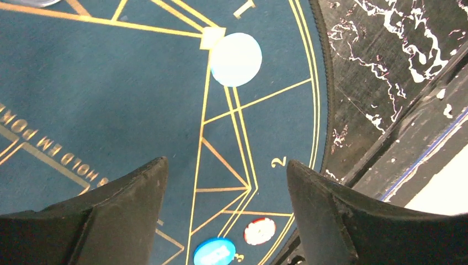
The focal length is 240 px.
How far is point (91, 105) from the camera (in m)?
0.180
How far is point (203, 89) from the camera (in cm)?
19.9
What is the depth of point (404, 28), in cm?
23.3
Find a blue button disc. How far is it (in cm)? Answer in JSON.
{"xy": [214, 251], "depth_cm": 27.8}
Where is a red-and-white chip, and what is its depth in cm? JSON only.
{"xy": [259, 231], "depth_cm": 28.9}
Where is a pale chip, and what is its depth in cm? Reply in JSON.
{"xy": [236, 59], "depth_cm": 19.6}
